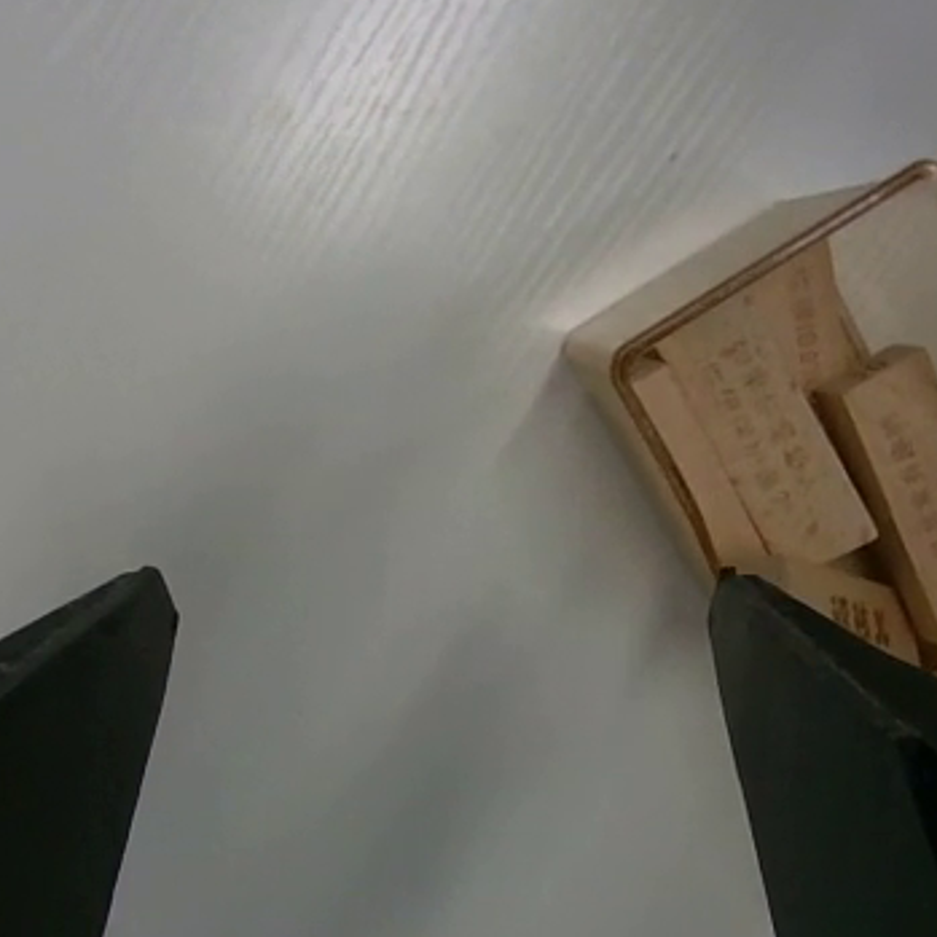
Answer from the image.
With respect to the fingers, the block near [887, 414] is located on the right.
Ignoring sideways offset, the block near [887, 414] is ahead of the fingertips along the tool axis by 88 mm.
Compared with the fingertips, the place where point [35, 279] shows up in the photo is higher.
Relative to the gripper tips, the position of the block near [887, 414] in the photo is higher.
